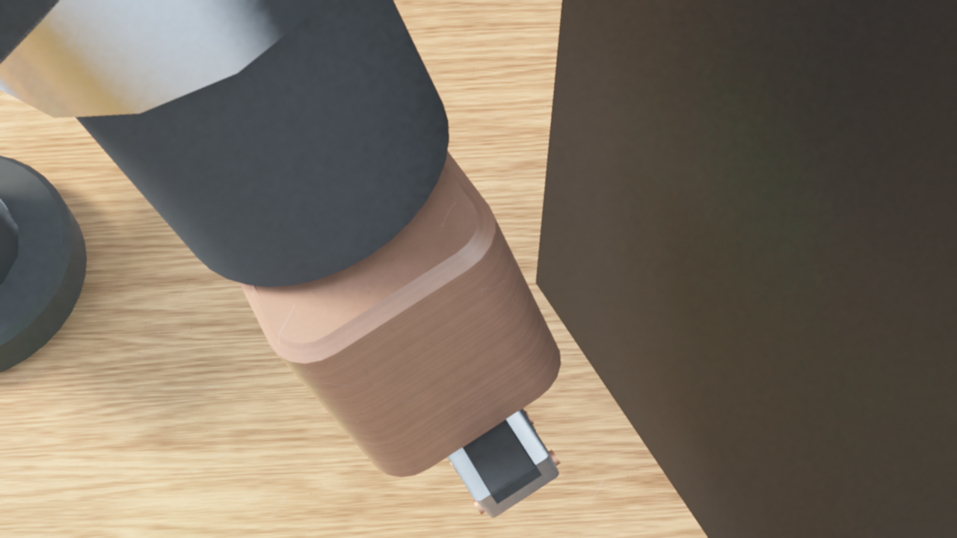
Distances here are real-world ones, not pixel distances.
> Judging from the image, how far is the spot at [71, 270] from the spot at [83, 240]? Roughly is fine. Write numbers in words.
three centimetres
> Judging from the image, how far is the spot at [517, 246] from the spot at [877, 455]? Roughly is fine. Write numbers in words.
forty centimetres
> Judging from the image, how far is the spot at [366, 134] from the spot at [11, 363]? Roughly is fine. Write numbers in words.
fifty centimetres
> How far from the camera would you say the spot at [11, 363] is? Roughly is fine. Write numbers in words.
sixty-five centimetres
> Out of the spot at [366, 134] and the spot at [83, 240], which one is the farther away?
the spot at [83, 240]
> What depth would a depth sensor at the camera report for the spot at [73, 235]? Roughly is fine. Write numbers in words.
sixty-six centimetres
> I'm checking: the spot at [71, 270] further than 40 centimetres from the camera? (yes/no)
yes
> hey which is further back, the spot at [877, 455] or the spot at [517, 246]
the spot at [517, 246]
